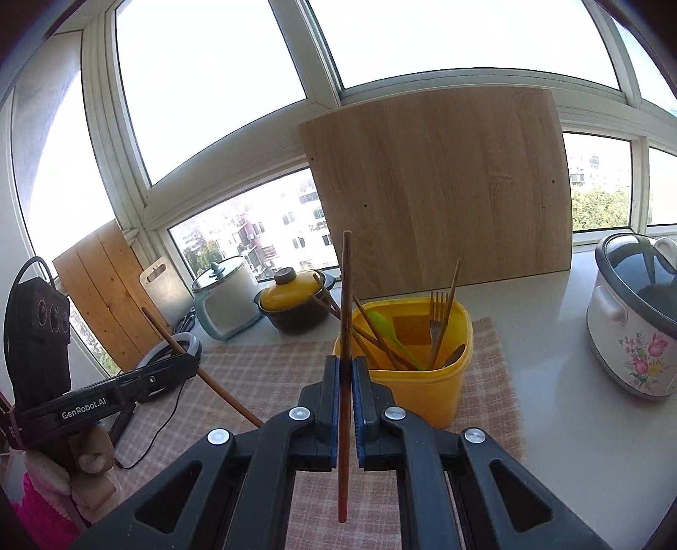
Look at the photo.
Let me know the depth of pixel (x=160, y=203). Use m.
0.635 m
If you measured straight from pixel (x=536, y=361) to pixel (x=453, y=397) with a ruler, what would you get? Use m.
0.197 m
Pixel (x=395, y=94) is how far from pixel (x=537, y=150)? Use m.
0.305 m
